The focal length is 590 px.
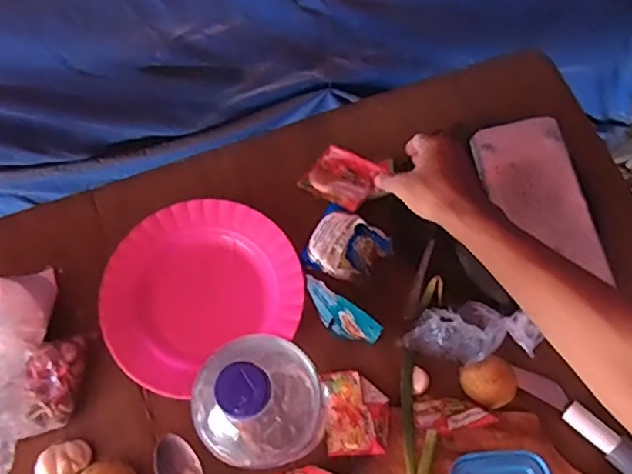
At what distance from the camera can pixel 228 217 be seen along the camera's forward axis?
0.68 m

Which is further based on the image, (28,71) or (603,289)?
(28,71)

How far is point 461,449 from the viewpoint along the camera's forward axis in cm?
59.7

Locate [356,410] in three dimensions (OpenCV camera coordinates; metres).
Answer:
(0.042, 0.180, 0.608)

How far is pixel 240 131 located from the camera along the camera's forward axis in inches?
42.40

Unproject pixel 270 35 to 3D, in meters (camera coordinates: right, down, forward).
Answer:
(-0.070, -0.312, 0.907)

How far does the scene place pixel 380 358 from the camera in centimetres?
64.0

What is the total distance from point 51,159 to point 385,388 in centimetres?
67.6

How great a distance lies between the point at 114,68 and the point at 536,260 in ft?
2.17

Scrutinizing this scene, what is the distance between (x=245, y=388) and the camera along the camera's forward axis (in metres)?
0.32

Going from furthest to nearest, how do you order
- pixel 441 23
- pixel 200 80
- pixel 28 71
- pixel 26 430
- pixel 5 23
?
pixel 441 23
pixel 200 80
pixel 28 71
pixel 5 23
pixel 26 430

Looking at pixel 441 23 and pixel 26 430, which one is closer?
pixel 26 430

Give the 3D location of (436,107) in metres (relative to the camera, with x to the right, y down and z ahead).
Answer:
(0.159, -0.172, 0.777)

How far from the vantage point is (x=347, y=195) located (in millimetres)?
686

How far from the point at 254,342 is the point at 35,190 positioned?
0.78 meters

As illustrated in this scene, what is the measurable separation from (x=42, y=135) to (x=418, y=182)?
658 mm

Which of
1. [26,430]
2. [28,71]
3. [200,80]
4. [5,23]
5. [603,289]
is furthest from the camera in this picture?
[200,80]

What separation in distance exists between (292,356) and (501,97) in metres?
0.54

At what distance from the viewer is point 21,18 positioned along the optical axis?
27.73 inches

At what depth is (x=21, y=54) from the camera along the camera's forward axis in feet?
2.49

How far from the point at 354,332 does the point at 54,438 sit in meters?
0.33

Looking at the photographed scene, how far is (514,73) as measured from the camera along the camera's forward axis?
30.53 inches

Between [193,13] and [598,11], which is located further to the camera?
[598,11]
